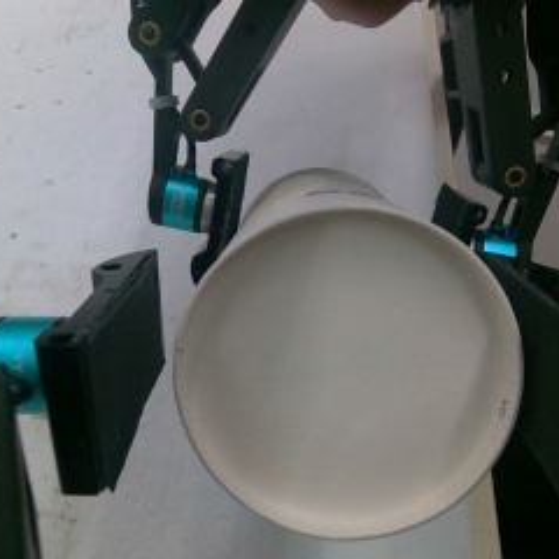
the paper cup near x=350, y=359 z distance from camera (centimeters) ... 8
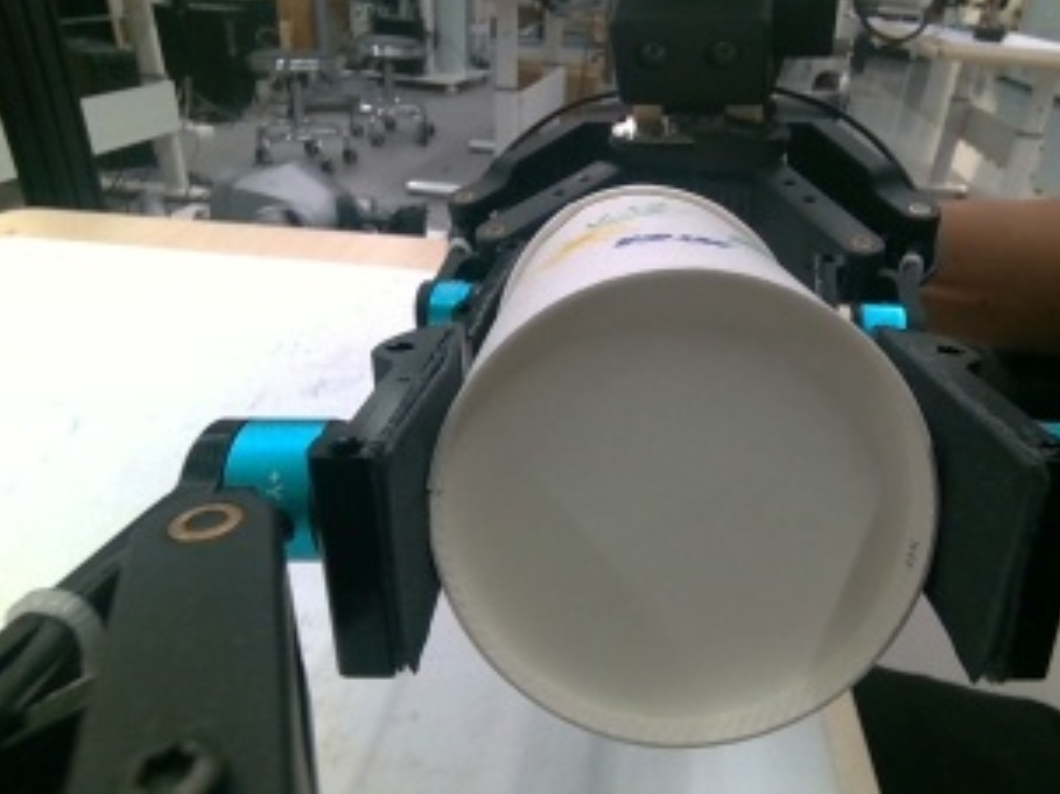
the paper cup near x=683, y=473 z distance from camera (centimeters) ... 8
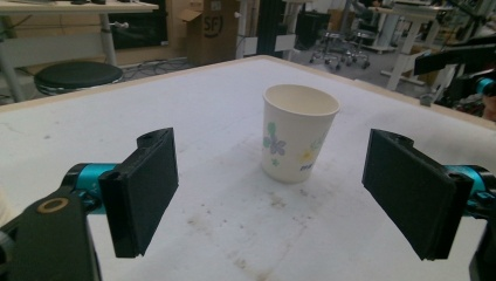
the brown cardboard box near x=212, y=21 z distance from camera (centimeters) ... 247
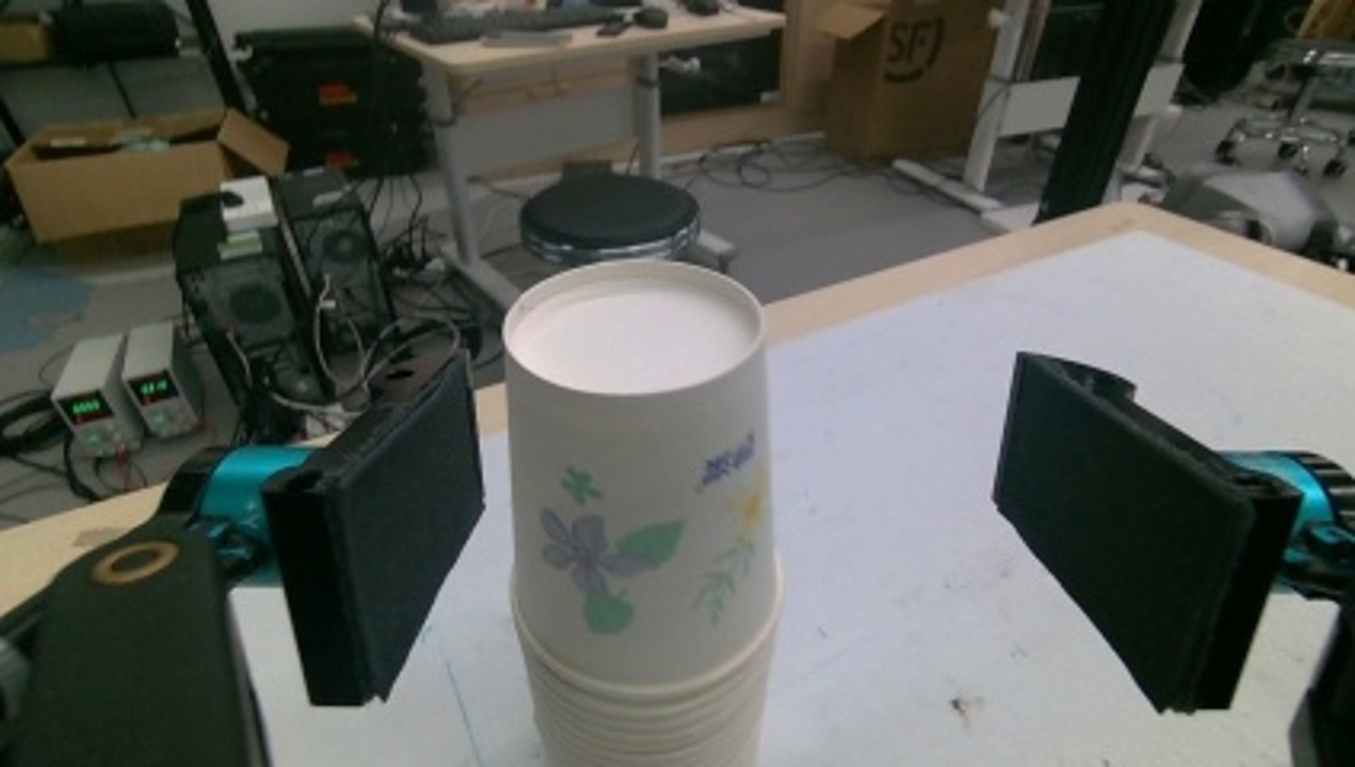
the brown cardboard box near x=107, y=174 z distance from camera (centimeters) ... 184
